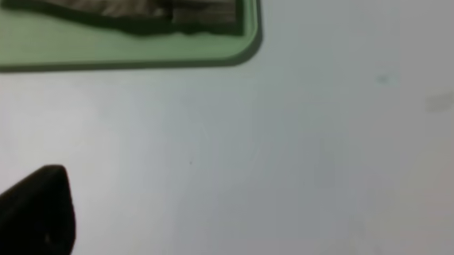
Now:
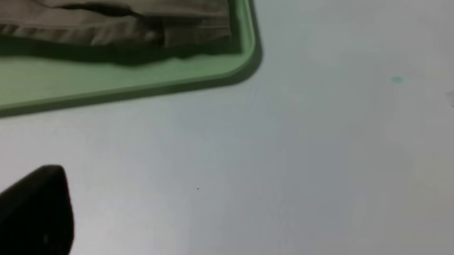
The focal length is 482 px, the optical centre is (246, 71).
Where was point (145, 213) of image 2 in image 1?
[143, 178]
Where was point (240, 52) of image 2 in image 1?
[242, 33]
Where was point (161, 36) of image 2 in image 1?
[169, 13]
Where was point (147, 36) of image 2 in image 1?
[156, 13]
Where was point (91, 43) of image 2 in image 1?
[102, 13]
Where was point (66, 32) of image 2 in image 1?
[78, 1]
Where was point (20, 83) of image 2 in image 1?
[30, 40]
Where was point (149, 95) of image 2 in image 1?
[153, 67]
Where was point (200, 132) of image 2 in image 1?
[198, 109]
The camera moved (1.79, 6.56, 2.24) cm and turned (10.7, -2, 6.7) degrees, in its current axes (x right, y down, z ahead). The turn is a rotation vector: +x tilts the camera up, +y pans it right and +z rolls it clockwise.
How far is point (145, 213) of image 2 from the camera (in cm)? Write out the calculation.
Same point in image 1: (143, 178)
Lens distortion: small
Without the rotation = (143, 178) rotated by (-10.7, 2, -6.7) degrees = (174, 288)
Shift in y = 288 − 213 = 75 px
Pixels from centre = 288 − 71 = 217 px
Depth = (focal length × move down − pixels from centre × move ahead) ÷ shift = (482 × 6.56 − 217 × 2.24) ÷ 75 = (3161.92 − 486.08) ÷ 75 = 2675.84 ÷ 75 = 35.7 cm
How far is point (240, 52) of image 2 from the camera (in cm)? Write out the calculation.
Same point in image 1: (242, 33)
Lens distortion: small
Without the rotation = (242, 33) rotated by (-10.7, 2, -6.7) degrees = (260, 123)
Shift in y = 123 − 52 = 71 px
Pixels from centre = 123 − 71 = 52 px
Depth = (focal length × move down − pixels from centre × move ahead) ÷ shift = (482 × 6.56 − 52 × 2.24) ÷ 71 = (3161.92 − 116.48) ÷ 71 = 3045.44 ÷ 71 = 42.9 cm
